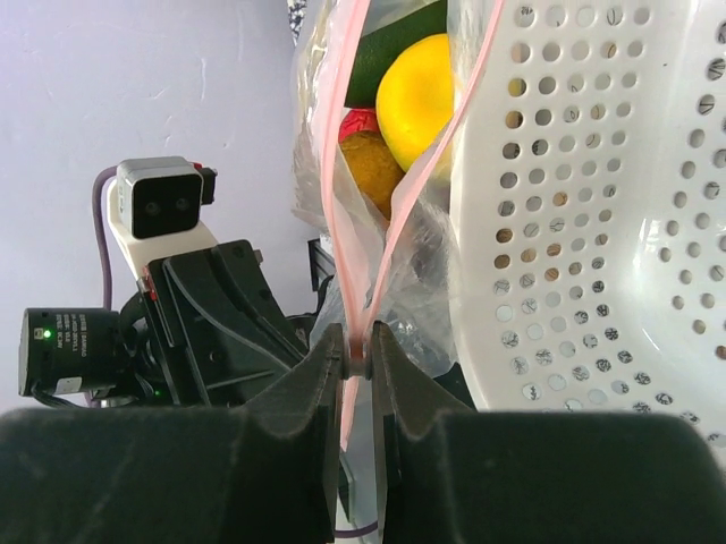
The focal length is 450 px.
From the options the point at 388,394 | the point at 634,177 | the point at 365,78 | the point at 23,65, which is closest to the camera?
the point at 388,394

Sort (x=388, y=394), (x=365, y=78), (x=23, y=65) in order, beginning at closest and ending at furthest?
(x=388, y=394) → (x=365, y=78) → (x=23, y=65)

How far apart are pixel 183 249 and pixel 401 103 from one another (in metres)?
0.151

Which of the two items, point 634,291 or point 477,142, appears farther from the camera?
point 634,291

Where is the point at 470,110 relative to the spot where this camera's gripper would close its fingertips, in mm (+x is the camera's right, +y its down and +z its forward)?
(42, -83, 21)

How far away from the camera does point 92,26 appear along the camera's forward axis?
57.2 cm

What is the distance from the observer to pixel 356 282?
0.496ft

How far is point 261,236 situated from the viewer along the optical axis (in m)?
0.740

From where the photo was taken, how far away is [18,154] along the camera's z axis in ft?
1.931

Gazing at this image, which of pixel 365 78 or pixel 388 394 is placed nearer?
pixel 388 394

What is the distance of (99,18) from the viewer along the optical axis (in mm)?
573

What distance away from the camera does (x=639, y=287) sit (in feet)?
0.657

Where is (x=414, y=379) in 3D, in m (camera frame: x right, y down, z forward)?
(0.011, 0.022, 0.096)

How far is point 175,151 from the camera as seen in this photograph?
25.73 inches

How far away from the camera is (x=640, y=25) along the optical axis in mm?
167

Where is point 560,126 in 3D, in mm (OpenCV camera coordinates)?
(79, -60, 176)

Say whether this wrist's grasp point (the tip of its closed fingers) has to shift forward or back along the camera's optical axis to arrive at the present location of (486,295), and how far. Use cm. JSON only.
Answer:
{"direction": "forward", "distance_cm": 4.5}

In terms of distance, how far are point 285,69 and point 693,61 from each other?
60.6 centimetres

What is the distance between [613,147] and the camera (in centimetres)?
18.4

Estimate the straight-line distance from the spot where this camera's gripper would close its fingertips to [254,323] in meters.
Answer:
0.100

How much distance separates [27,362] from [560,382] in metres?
0.290

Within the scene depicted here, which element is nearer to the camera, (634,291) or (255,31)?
(634,291)

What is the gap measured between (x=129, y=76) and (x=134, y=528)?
713 mm

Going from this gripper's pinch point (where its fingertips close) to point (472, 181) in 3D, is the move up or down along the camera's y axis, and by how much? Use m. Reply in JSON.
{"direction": "up", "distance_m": 0.057}

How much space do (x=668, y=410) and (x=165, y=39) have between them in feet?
2.281

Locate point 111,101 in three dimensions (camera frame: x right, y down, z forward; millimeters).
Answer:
(-346, -241, 606)

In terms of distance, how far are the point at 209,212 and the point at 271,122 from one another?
17.0 cm
